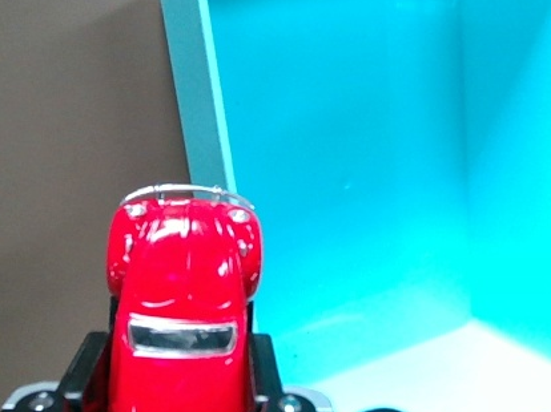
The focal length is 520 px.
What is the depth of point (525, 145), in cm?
36.0
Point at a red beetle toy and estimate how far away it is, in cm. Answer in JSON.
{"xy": [183, 249], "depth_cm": 14.2}
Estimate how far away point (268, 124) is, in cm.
34.2
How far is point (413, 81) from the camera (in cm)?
38.1
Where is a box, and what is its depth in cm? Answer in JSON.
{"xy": [390, 56], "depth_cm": 37.0}
